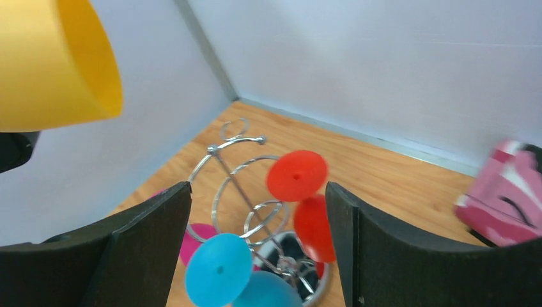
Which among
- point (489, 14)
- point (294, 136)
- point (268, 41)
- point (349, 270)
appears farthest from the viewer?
point (294, 136)

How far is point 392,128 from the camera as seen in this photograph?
601 millimetres

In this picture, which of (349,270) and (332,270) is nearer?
(349,270)

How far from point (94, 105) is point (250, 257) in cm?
19.2

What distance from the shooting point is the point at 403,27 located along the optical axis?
432 mm

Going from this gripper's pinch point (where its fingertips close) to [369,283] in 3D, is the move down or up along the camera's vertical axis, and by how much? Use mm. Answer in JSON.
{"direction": "down", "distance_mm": 21}

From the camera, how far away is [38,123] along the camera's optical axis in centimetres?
15.7

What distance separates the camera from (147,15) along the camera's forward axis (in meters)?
0.756

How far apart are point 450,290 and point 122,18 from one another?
87.4 cm

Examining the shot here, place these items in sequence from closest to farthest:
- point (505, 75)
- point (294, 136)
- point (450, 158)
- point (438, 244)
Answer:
point (438, 244) → point (505, 75) → point (450, 158) → point (294, 136)

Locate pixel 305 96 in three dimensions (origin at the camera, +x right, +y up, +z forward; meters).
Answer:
(0.099, 0.148, 0.743)

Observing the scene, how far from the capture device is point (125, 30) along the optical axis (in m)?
0.732

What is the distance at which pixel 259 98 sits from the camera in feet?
3.026

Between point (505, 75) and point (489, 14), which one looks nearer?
point (489, 14)

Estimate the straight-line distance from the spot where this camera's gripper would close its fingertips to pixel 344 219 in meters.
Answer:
0.053

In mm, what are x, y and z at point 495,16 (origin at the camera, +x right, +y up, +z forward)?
(287, 171, 344)

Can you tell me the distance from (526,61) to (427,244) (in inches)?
17.11

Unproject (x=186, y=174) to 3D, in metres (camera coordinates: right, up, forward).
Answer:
(-0.237, -0.065, 0.793)

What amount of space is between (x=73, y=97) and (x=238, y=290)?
0.672 ft

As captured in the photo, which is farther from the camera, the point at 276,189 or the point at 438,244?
the point at 276,189

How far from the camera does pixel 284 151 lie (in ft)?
2.343

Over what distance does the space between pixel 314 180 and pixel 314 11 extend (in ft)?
1.237

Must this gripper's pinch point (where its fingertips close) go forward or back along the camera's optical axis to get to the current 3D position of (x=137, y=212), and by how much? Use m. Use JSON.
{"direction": "back", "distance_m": 0.051}

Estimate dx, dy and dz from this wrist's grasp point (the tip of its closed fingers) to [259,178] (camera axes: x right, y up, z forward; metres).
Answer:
(-0.017, -0.045, 0.531)

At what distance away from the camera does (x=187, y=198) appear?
14.1cm

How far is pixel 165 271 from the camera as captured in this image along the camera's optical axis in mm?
113

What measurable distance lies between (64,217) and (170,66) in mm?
537
